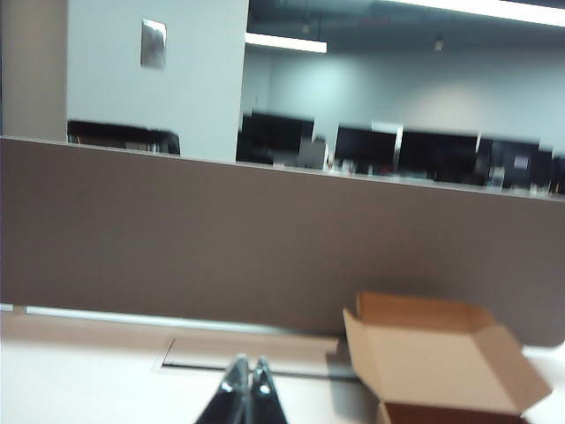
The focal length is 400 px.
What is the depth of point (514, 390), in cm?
59.2
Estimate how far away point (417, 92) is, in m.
5.19
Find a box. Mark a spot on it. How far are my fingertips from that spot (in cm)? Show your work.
Where the fingertips would meet: pixel (250, 373), depth ~ 9.5 cm
Box: pixel (441, 358), depth ~ 65.5 cm
Ahead = object depth - fingertip depth = 65.5 - 9.5 = 56.0 cm
Right of the fingertips ~ 25.6 cm
Down from the fingertips ~ 19.8 cm
Straight-line distance = sqrt(ahead**2 + right**2 + down**2) = sqrt(56.0**2 + 25.6**2 + 19.8**2) = 64.7 cm
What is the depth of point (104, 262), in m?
0.78
